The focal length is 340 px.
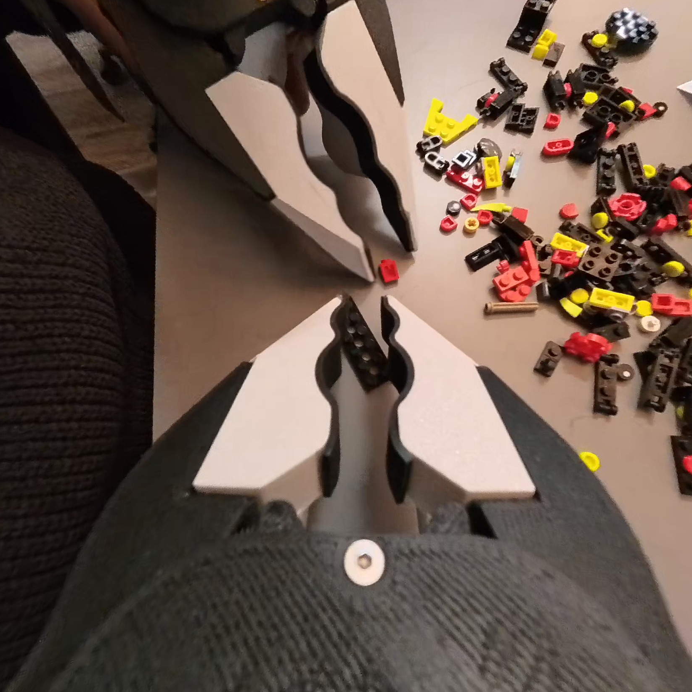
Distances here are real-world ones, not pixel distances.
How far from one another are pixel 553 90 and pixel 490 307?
0.142 metres

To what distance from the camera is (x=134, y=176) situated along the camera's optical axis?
109.3 centimetres

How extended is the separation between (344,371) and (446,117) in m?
0.163

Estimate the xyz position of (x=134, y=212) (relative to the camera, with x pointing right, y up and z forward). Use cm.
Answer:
(-14.2, 9.1, 23.4)

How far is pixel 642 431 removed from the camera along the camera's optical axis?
0.483ft

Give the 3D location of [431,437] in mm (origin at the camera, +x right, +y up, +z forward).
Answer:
(19, -20, 74)

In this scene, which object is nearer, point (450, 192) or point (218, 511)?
point (218, 511)

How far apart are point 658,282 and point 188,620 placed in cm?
21.7

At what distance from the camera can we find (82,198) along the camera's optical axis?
0.627 feet

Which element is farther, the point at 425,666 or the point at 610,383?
the point at 610,383

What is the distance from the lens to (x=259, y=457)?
72 millimetres

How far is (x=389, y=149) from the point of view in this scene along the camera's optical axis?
14.5 centimetres

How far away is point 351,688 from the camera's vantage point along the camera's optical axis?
0.041 meters

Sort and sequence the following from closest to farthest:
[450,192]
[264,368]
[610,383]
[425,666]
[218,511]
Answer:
1. [425,666]
2. [218,511]
3. [264,368]
4. [610,383]
5. [450,192]

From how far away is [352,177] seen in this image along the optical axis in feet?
0.642

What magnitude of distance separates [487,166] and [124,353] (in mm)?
211

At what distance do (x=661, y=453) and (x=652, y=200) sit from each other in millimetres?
125

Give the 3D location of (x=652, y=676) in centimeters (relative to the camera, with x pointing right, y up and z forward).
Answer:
(3.6, -3.9, 4.0)

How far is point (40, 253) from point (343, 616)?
184mm

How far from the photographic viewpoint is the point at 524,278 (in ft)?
0.535

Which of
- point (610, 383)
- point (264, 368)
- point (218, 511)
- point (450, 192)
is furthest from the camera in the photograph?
point (450, 192)

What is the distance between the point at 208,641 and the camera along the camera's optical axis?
0.046 meters
